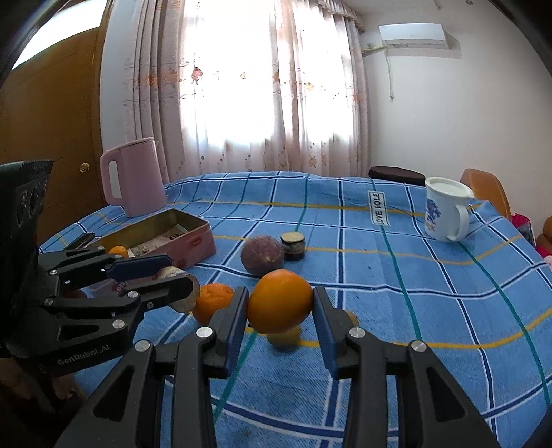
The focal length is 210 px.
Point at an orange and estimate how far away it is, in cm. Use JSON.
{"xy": [279, 302], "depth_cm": 10.5}
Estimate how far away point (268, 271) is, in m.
0.24
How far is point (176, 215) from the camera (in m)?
0.38
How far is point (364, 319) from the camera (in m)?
0.18
